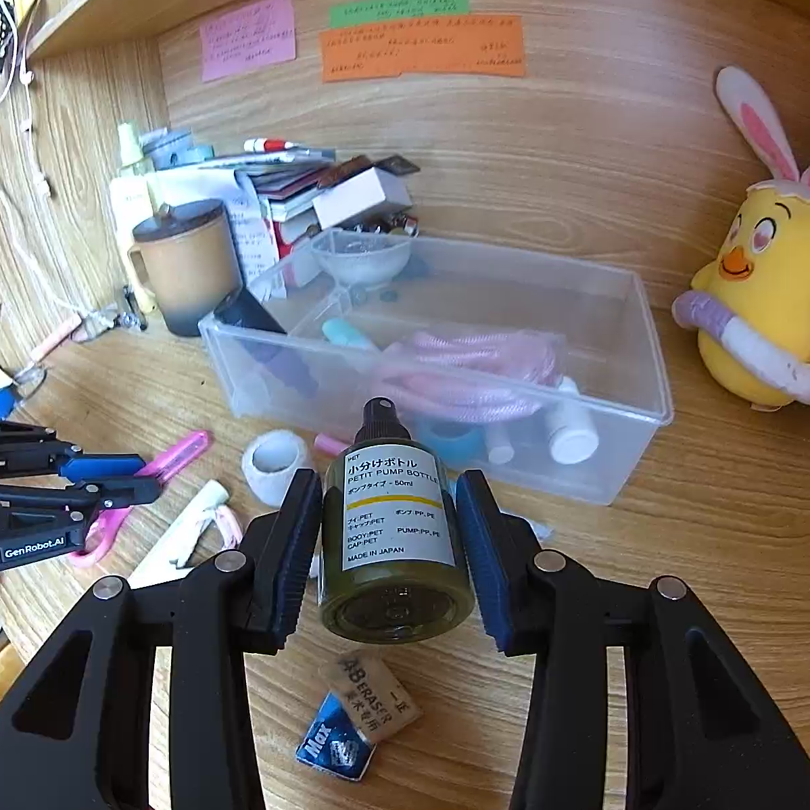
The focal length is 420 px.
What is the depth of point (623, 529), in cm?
18.9
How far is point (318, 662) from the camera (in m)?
0.152
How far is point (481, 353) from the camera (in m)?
0.238
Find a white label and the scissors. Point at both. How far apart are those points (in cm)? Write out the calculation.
White label: at (395, 515), depth ~ 9.8 cm
Scissors: at (177, 457), depth ~ 24.3 cm
Offset across the image ~ 13.7 cm
Depth offset = 24.3 - 9.8 = 14.5 cm
Total distance = sqrt(offset across the image**2 + depth offset**2) = sqrt(13.7**2 + 14.5**2) = 19.9 cm
